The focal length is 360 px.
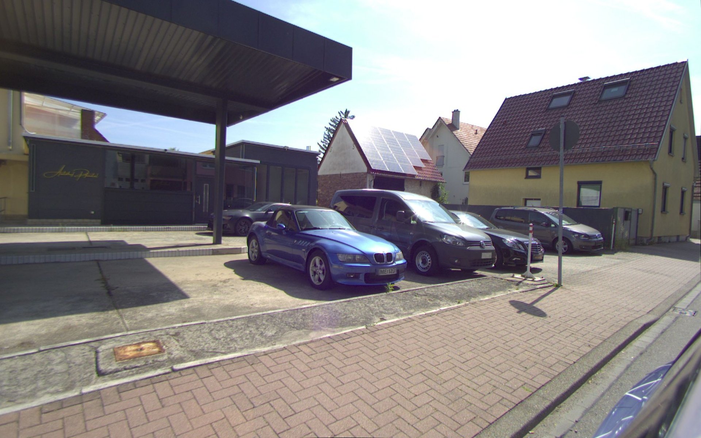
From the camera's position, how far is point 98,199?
13.1 metres

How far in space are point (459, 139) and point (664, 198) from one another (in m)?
19.2

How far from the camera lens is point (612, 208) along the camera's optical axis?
14601 mm

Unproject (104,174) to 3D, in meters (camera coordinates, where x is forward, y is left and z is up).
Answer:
(16.02, 10.65, 1.71)

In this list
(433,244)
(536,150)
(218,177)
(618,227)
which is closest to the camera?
(433,244)

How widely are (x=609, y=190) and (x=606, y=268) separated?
383 inches

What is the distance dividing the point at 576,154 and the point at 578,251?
717 cm

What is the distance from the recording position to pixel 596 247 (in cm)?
1299

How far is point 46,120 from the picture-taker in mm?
16633

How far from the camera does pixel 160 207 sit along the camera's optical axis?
14489 millimetres

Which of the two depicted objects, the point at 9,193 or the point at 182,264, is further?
the point at 9,193

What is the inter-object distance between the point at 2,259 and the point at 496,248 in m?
9.90

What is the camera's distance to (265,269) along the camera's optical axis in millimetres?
5947

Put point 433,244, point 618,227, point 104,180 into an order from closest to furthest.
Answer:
point 433,244
point 618,227
point 104,180

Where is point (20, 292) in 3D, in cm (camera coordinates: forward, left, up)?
(474, 426, -99)

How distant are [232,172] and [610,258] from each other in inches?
613

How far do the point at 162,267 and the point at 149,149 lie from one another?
9.02 meters

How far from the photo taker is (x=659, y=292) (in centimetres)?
705

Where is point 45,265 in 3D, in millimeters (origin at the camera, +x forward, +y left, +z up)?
(6557, 5427, -878)

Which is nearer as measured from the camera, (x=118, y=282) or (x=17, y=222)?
(x=118, y=282)

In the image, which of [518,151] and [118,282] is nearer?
[118,282]

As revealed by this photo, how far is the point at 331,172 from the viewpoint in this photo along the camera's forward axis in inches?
1095

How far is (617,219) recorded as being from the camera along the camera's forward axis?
1418 centimetres
